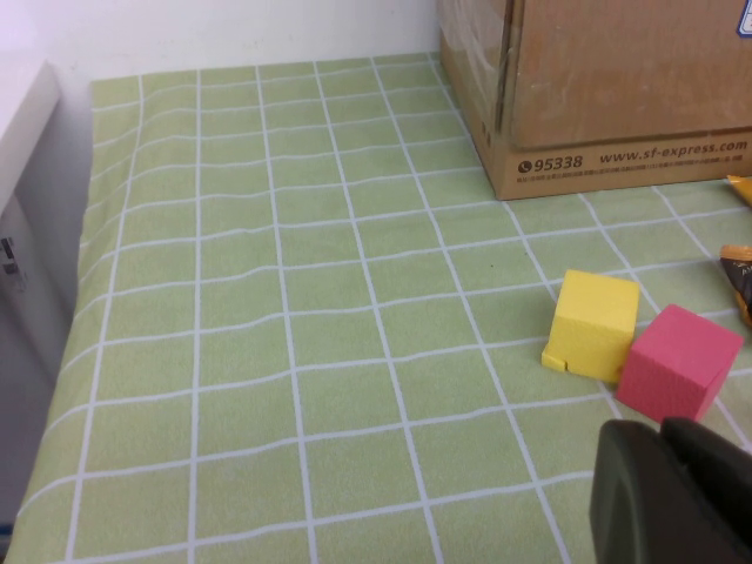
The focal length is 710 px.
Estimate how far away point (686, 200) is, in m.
0.47
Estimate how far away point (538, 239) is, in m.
0.45
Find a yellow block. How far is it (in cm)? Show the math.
Location: (589, 346)
Edges: (580, 374), (605, 276)
Size in the image = sqrt((605 - 580)^2 + (374 - 276)^2) = 101 px
Physical size: about 5.1 cm
Depth = focal length * physical size / size in the image = 710 * 5.1 / 101 = 35.9 cm
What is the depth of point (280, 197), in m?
0.49
